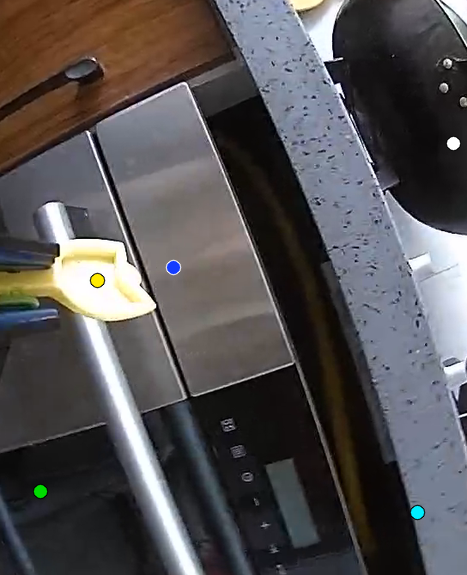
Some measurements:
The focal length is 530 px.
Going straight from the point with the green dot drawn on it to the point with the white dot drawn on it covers 484 millimetres.
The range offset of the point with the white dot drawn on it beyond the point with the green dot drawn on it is 98 millimetres.
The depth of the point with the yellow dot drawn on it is 127 millimetres.
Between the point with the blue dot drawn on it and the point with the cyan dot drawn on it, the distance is 224 millimetres.
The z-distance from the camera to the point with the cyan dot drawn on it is 295 millimetres.
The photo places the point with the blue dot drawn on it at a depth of 345 millimetres.
